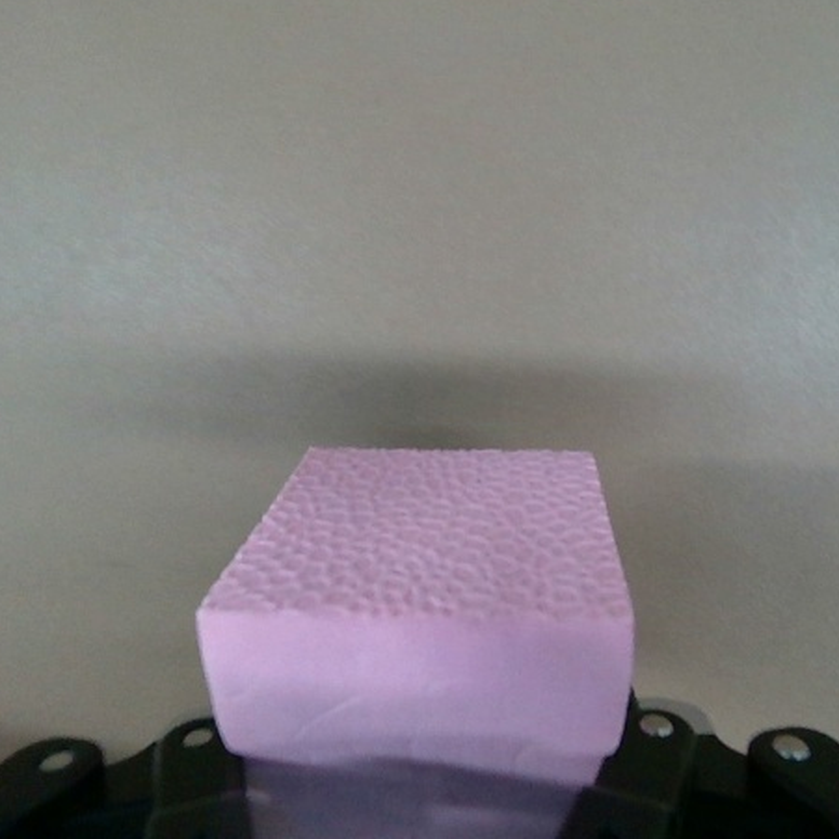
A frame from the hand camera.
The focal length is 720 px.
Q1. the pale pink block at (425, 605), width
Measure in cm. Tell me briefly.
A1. Maybe 5.8 cm.

